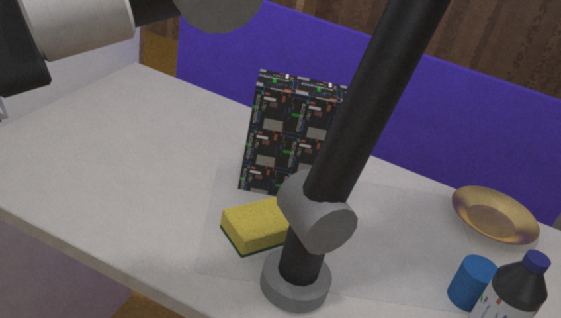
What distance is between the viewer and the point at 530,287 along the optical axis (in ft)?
2.10

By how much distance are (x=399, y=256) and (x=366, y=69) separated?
0.39 m

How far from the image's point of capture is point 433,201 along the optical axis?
970mm

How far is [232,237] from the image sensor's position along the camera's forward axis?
769 mm

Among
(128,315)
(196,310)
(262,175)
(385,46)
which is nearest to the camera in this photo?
(385,46)

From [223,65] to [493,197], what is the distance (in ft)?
2.46

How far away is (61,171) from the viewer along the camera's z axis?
84.3 cm

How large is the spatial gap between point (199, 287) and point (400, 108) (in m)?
0.71

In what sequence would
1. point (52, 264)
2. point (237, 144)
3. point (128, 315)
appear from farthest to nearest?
1. point (128, 315)
2. point (52, 264)
3. point (237, 144)

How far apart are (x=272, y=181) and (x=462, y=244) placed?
1.127 ft

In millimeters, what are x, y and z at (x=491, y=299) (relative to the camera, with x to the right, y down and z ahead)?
(277, 184, 673)

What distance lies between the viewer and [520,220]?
95.3 cm

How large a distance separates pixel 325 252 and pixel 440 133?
2.191ft

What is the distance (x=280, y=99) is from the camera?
0.79m

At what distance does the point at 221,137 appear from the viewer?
1.01 meters

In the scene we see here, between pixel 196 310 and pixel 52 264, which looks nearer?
pixel 196 310

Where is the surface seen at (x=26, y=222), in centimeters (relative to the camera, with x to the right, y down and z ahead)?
(-36.8, 9.2, 74.3)

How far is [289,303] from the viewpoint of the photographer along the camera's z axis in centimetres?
68.0

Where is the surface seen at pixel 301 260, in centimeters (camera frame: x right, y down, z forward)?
(2.7, 13.0, 66.2)

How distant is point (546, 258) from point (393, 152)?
0.65 meters

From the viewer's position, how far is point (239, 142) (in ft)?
3.31

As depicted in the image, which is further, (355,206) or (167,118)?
(167,118)
